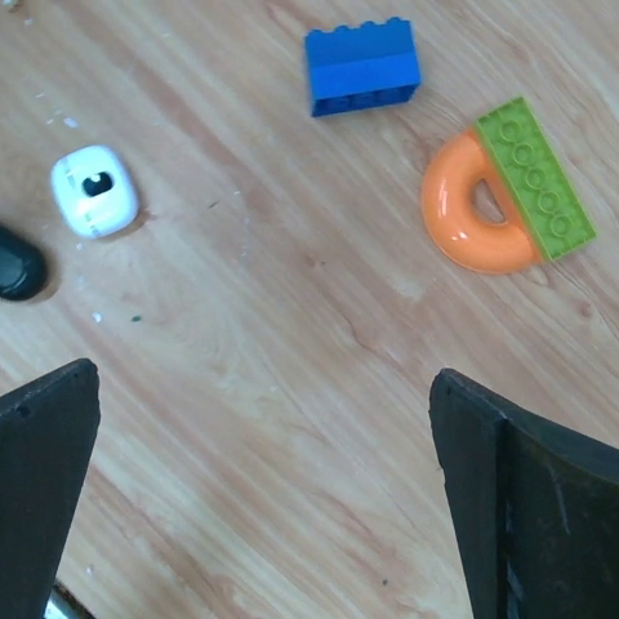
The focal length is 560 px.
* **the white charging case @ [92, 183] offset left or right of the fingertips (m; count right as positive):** -0.110
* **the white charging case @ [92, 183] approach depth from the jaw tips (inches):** 7.3
